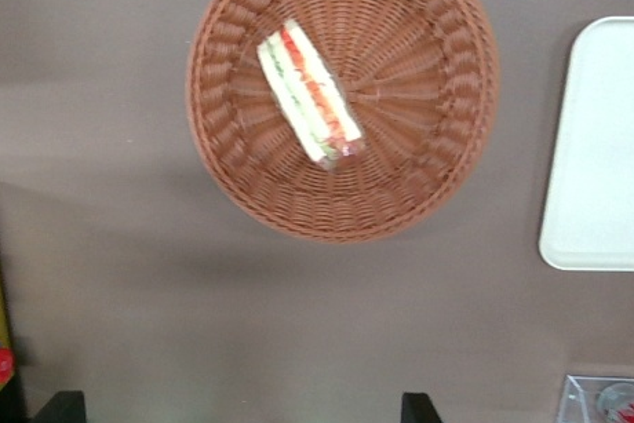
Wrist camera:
1. From the gripper's perspective, how far above or below its aim is the sandwich?
up by 120 mm
2. In the camera's picture, would you move the gripper up or down to point at the round reddish-brown basket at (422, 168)?
up
3. Which way is the round reddish-brown basket, left or right of the gripper jaws?
right
